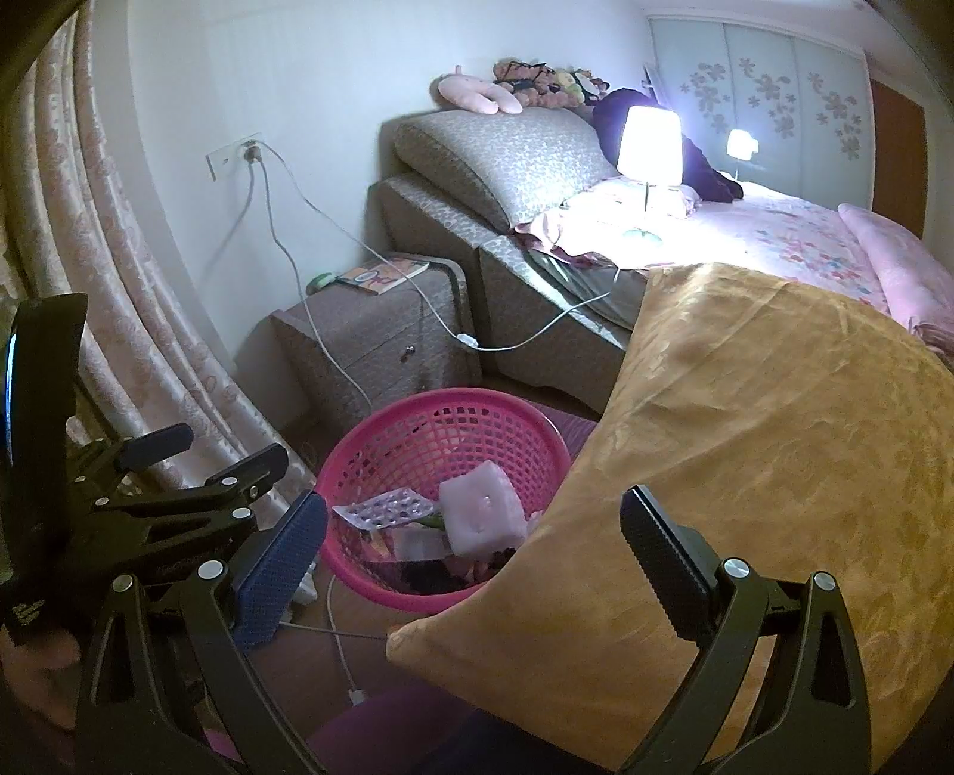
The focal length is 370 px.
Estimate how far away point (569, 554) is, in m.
0.157
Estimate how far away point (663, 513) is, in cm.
8.9
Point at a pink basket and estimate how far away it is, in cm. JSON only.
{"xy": [435, 437], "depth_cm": 36.0}
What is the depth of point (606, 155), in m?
1.254
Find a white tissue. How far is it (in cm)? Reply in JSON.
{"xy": [482, 510], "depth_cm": 31.7}
